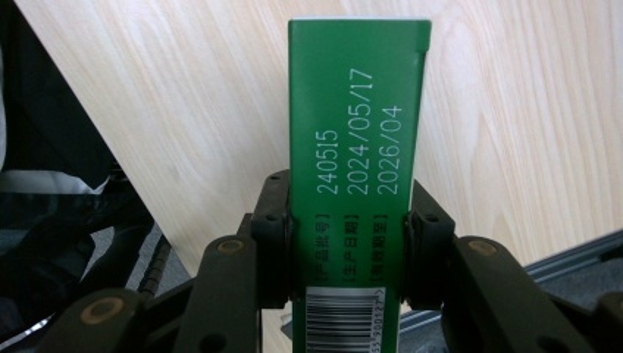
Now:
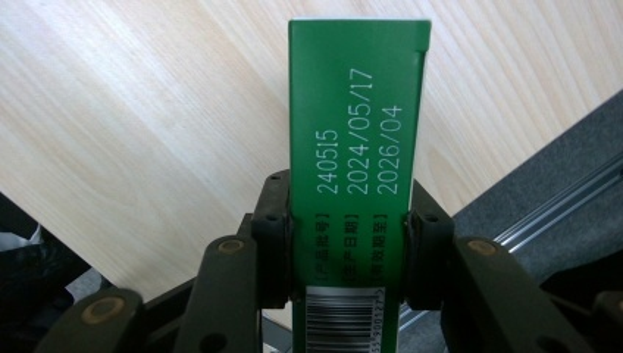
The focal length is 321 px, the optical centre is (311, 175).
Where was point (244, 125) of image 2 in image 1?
hidden
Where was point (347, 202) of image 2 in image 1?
moved
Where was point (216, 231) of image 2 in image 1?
hidden
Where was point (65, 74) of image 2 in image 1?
[209, 60]
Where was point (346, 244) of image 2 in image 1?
moved
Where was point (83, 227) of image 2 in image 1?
[171, 200]
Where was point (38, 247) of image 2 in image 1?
[93, 198]
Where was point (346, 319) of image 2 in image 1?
moved
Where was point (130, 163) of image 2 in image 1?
[236, 156]
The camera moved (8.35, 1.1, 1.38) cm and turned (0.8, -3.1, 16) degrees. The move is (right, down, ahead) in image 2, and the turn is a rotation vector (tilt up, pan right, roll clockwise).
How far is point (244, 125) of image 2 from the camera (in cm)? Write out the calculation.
In image 1: hidden, so can't triangulate
Estimated depth ~ 22.2 cm
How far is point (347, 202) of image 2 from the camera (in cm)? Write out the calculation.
In image 1: it moved, so can't triangulate
Estimated depth ~ 7.6 cm
